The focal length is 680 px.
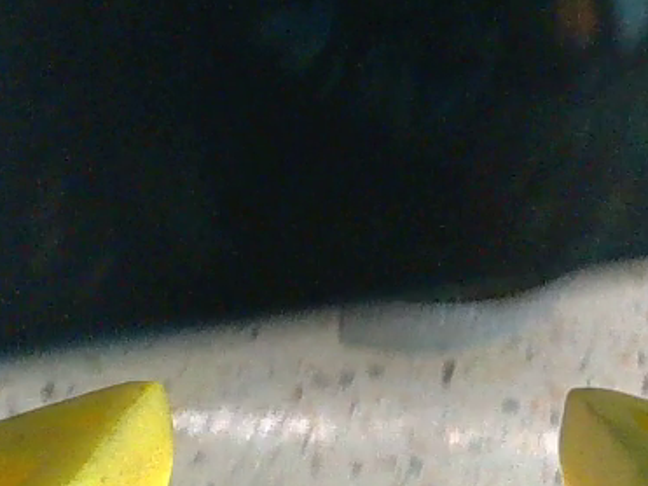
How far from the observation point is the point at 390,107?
0.343 ft

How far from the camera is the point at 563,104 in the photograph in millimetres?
104

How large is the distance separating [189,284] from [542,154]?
0.198 ft

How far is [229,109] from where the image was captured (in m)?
0.104

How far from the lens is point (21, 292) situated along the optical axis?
0.112 metres

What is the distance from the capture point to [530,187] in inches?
4.25

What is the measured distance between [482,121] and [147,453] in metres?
0.067

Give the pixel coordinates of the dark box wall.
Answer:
[320, 70]

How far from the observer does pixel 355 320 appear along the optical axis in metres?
0.114

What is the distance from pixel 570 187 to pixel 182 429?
76 mm

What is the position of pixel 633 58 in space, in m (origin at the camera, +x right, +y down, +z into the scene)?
(0.049, -0.029, 0.103)

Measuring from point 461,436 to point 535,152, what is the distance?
0.164ft

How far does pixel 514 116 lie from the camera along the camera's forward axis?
0.344 feet

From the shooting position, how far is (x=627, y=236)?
0.110m

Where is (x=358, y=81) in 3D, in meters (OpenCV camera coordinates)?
(0.005, -0.025, 0.103)
